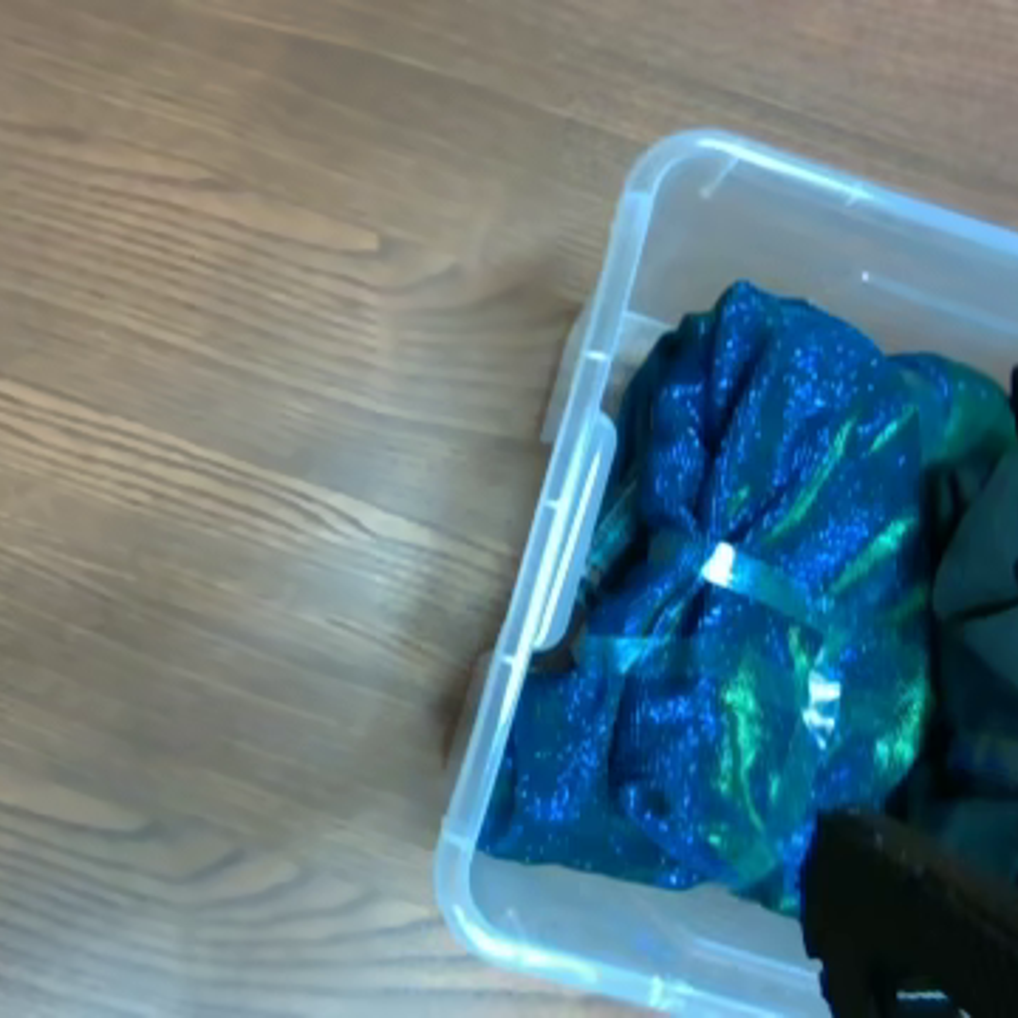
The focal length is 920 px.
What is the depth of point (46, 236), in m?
0.422
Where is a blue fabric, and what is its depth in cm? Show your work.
Pixel: (719, 719)
Opposite edges: (667, 885), (844, 324)
Span in the image = √((844 - 667)² + (885 - 324)²) = 588 px
True span ≈ 20.6 cm
Distance = focal length × true span / span in the image = 920 × 20.6 / 588 = 32.2 cm
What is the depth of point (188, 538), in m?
0.412
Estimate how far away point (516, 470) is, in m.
0.426
